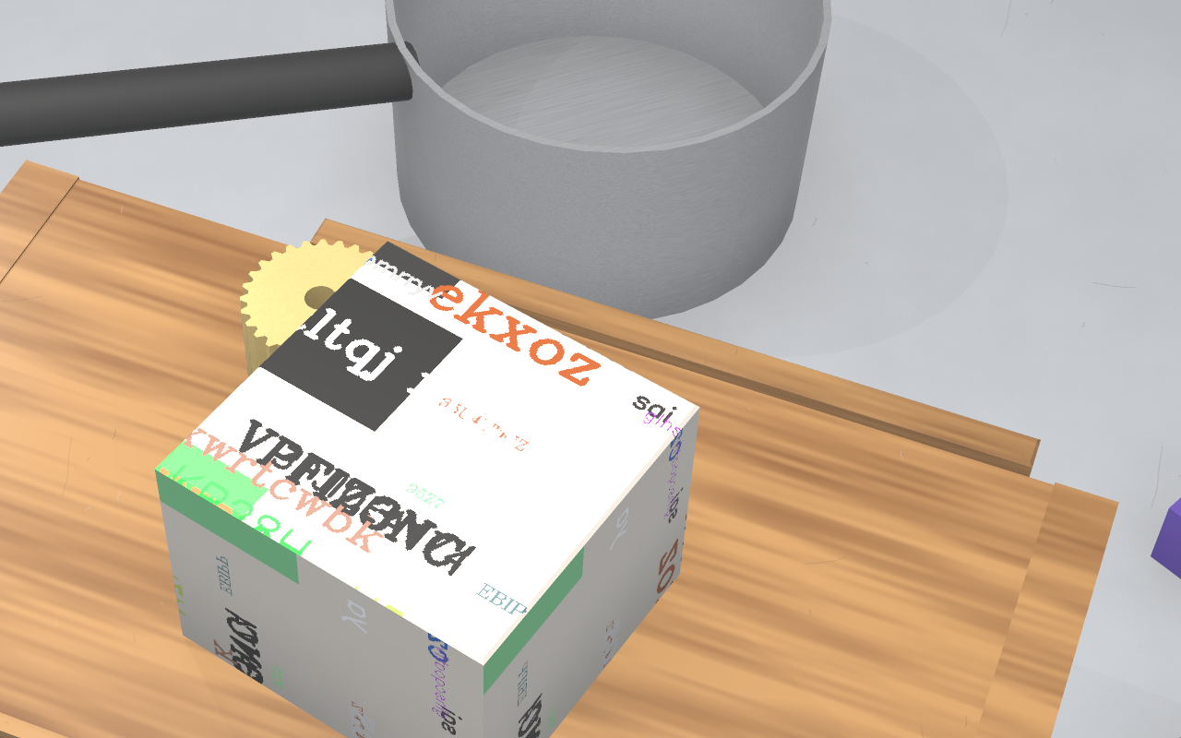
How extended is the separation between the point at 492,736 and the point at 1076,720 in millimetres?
374

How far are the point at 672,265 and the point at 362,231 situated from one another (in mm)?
149

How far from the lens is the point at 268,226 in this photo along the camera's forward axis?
0.928 meters

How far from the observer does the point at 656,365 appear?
0.579 meters

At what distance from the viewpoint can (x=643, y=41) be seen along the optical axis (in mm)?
1002

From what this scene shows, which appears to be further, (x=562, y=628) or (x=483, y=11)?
(x=483, y=11)

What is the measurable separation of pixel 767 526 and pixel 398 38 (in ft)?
1.214

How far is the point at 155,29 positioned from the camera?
1.001 metres

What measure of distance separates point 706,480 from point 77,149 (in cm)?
47.6

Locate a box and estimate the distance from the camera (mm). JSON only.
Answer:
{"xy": [428, 512], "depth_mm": 470}

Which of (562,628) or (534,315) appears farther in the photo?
(534,315)

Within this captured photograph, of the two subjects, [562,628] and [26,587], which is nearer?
[562,628]

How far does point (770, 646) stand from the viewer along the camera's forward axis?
1.729 feet

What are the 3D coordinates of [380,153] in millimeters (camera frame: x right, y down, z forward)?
(-87, -89, 957)

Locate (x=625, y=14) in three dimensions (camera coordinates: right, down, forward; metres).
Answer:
(0.015, -0.152, 0.994)

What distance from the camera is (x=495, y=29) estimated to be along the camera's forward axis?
0.983 metres

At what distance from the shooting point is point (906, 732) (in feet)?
1.685

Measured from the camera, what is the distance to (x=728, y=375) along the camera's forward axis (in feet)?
2.458
